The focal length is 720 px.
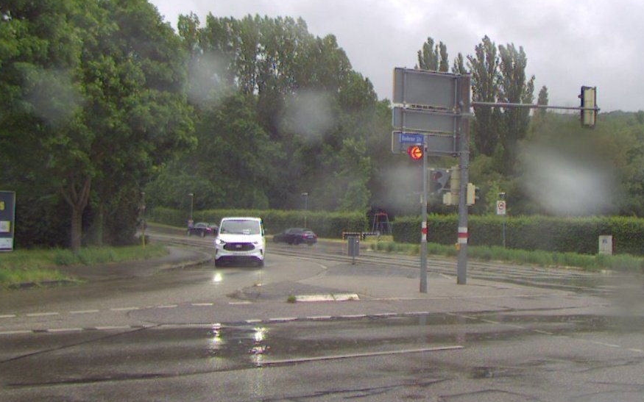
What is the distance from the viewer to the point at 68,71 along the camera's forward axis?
28.4m

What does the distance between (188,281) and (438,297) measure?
630cm

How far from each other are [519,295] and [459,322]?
5.20 metres

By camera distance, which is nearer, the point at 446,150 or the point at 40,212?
the point at 446,150

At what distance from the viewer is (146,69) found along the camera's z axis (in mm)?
30397

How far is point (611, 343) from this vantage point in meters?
9.52

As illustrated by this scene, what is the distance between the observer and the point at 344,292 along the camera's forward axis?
15.5 m

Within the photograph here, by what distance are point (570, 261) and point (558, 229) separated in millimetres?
19903

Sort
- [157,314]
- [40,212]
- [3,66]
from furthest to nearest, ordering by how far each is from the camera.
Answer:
[40,212]
[3,66]
[157,314]

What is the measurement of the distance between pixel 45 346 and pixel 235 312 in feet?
60.4

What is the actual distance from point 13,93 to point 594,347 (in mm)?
18429

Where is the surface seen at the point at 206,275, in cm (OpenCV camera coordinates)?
(-319, 201, 2004)

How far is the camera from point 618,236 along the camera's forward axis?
50.5 meters

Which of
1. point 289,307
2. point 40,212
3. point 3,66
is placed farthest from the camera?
point 40,212

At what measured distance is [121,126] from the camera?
92.0ft

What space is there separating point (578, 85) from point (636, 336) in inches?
599

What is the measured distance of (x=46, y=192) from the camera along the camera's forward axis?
3826cm

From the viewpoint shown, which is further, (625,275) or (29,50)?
(625,275)

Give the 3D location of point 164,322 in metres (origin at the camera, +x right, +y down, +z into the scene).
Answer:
(-2.40, 1.78, 11.01)

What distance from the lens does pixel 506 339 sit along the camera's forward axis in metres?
9.73

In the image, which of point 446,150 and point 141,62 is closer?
point 446,150

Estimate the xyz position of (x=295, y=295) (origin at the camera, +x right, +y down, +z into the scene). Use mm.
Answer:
(-530, 1860, 14725)

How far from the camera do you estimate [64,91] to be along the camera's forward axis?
2293cm
